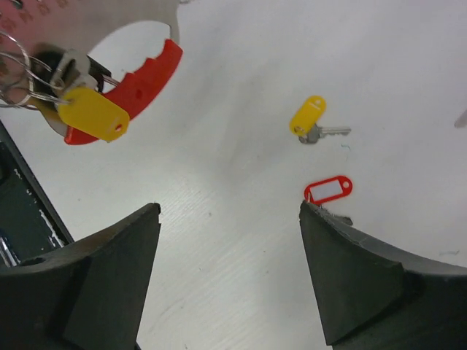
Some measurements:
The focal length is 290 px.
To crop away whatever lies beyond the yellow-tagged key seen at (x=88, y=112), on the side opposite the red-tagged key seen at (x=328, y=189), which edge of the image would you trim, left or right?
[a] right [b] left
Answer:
b
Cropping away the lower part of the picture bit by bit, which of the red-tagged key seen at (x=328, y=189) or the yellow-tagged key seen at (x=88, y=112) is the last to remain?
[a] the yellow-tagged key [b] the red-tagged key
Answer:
a
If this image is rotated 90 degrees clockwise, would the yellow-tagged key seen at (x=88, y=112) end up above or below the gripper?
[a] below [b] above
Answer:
b
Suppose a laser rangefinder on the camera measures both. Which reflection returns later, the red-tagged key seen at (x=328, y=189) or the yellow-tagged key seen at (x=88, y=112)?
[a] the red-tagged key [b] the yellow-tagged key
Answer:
a
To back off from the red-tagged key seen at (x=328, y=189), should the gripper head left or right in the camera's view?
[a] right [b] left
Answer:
b
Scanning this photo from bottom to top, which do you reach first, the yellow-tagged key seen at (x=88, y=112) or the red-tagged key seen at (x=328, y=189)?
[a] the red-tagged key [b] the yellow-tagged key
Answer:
a
